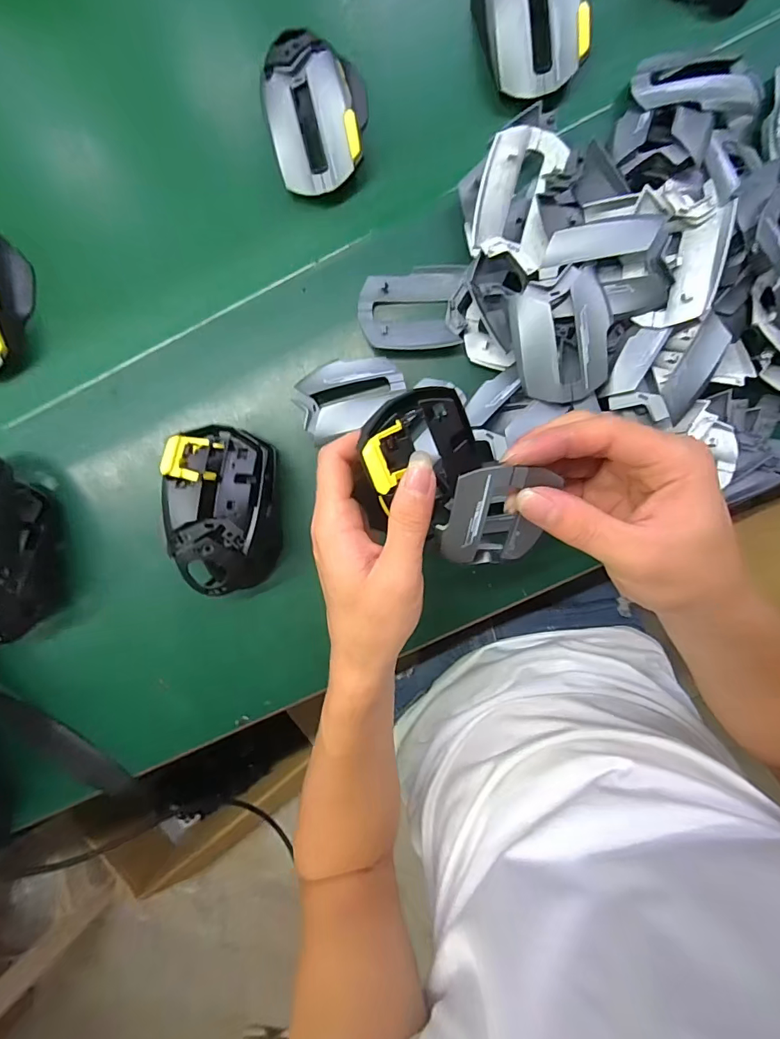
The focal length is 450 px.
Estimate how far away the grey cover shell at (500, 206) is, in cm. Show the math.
Opposite edges: (533, 125), (494, 255)
Actual span ≈ 8.6 cm
Span in pixels = √((533 - 494)² + (255 - 125)²) = 136 px
Distance = focal length × actual span / span in pixels = 450 × 8.6 / 136 = 28.5 cm
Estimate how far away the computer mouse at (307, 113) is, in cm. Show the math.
Opposite edges: (292, 28), (333, 193)
Actual span ≈ 12.4 cm
Span in pixels = √((333 - 292)² + (193 - 28)²) = 170 px
Distance = focal length × actual span / span in pixels = 450 × 12.4 / 170 = 32.8 cm
